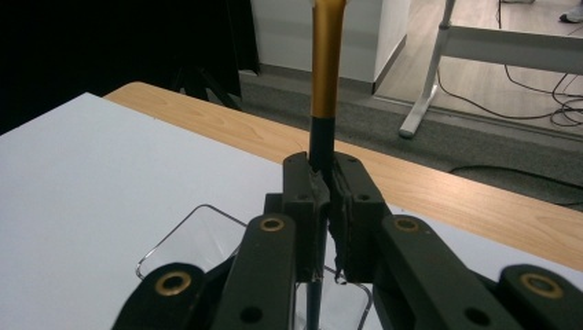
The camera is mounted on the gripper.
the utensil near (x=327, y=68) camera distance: 8.2 cm.
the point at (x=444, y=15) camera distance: 131.0 cm.
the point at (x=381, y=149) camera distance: 138.8 cm.
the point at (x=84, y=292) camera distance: 27.7 cm.
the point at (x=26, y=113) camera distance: 86.7 cm.
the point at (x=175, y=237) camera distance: 19.6 cm.
